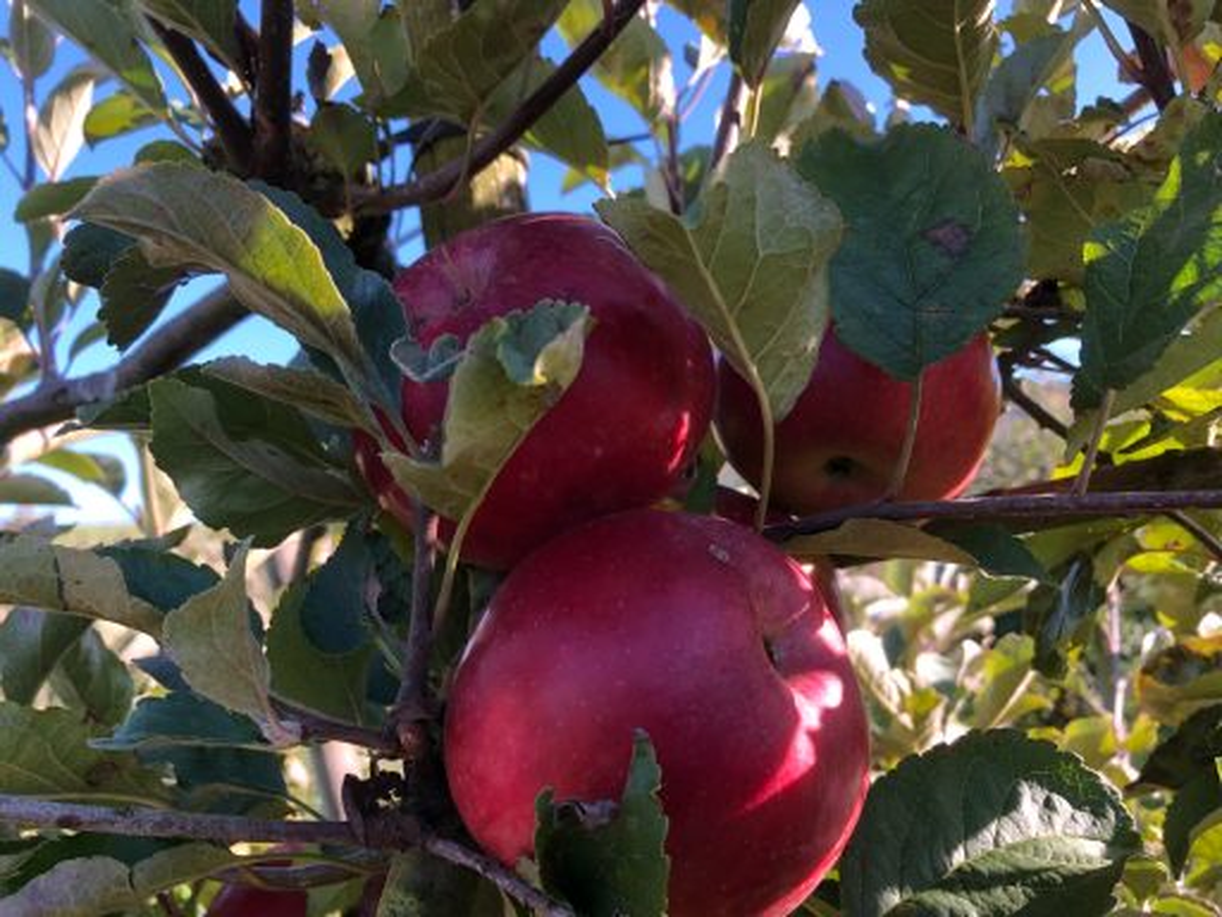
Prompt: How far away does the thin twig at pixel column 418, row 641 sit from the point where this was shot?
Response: From the lens, the thin twig at pixel column 418, row 641 is about 15.4in away.

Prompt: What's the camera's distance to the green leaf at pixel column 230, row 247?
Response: Along the camera's viewing axis, the green leaf at pixel column 230, row 247 is 14.7in out.

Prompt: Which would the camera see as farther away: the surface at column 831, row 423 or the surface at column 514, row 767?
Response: Out of the surface at column 831, row 423 and the surface at column 514, row 767, the one further from the camera is the surface at column 831, row 423.

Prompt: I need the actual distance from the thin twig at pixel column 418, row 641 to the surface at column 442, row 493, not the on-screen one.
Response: The actual distance between the thin twig at pixel column 418, row 641 and the surface at column 442, row 493 is close to 1.6in.

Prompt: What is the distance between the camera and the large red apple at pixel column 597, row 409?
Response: The picture puts the large red apple at pixel column 597, row 409 at a depth of 15.8in.

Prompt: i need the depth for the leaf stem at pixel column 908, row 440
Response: The leaf stem at pixel column 908, row 440 lies at roughly 16.5in from the camera.

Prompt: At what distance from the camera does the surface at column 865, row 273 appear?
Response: The surface at column 865, row 273 appears at a camera distance of 16.2in.

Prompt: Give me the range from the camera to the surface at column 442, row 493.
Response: Along the camera's viewing axis, the surface at column 442, row 493 is 14.3in out.

